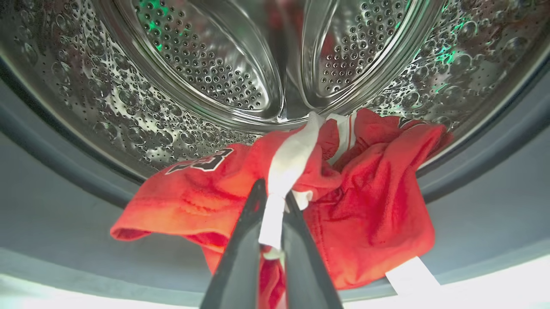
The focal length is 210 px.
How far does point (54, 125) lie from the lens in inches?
5.18

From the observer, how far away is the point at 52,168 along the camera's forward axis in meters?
0.121

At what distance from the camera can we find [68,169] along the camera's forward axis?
0.425ft

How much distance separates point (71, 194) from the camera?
12.7 centimetres

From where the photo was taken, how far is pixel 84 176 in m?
0.136
